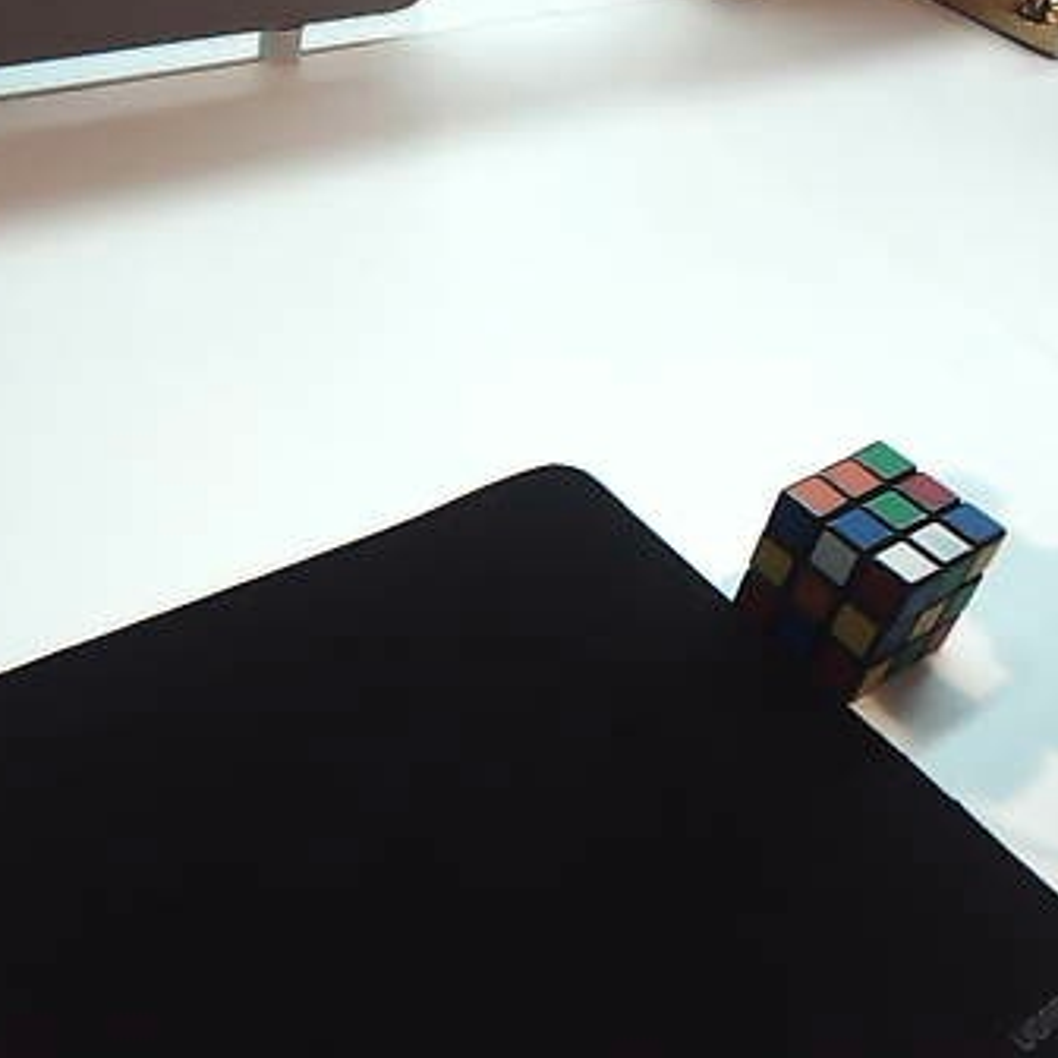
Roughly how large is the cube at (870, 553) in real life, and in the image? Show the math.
Actual size ≈ 7.7 cm
Edges: (797, 656), (926, 477)
Apparent size = sqrt((926 - 797)^2 + (656 - 477)^2) = 221 px
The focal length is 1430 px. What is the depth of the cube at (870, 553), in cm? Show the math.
Depth = focal length * actual size / apparent size = 1430 * 7.7 / 221 = 49.8 cm
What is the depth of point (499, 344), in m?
0.627
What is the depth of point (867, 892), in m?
0.440
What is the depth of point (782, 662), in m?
0.508
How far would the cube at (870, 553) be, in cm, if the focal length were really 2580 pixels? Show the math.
Depth = focal length * actual size / apparent size = 2580 * 7.7 / 221 = 89.9 cm
